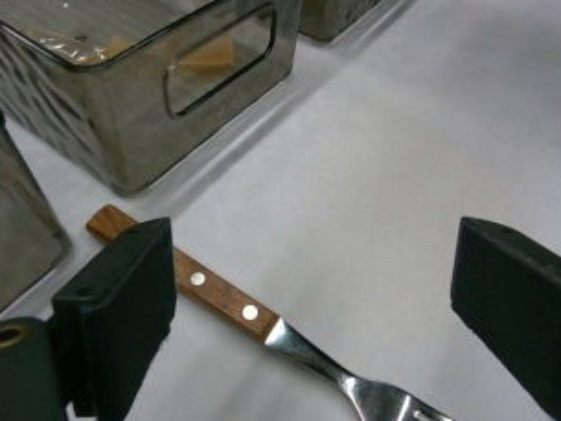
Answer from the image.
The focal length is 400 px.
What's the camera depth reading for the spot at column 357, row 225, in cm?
20.7 cm
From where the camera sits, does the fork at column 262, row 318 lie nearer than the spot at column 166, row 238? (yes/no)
No
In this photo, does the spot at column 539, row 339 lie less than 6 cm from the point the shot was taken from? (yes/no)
No
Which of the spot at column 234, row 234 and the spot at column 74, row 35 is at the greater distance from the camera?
The spot at column 74, row 35
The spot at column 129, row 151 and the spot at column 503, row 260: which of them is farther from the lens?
The spot at column 129, row 151
